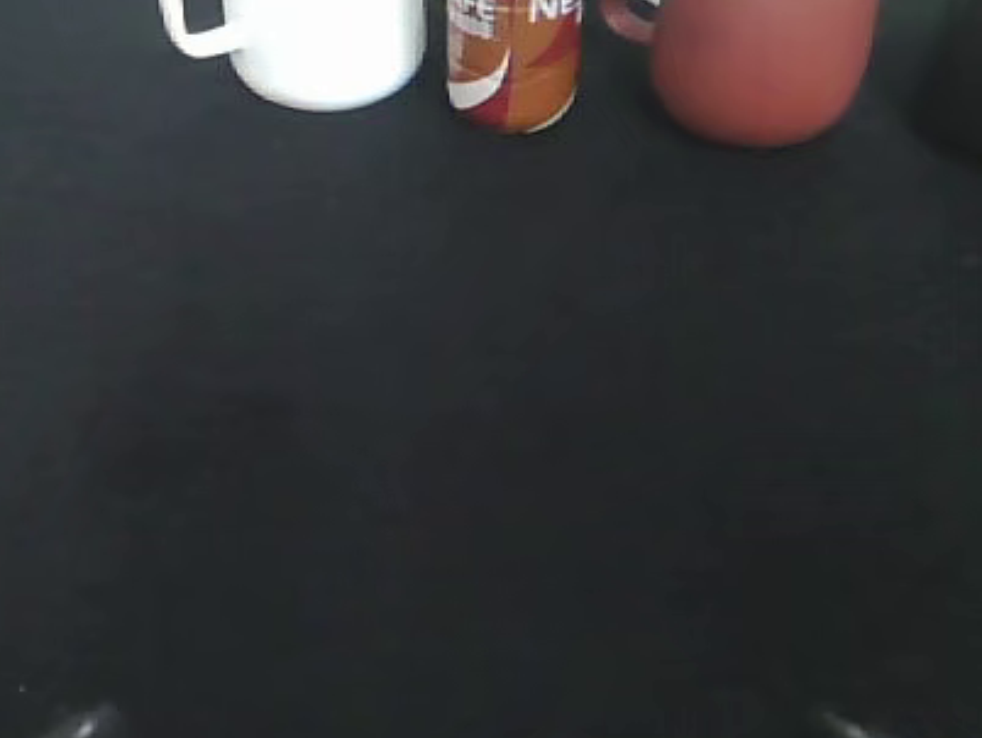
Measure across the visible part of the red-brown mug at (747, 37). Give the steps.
Real span ≈ 10.6 cm
Edge pixels: (626, 37), (873, 37)
Apparent span = 873 - 626 = 247 px
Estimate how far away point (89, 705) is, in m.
0.322
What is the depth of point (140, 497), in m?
0.371
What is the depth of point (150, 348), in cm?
41.7
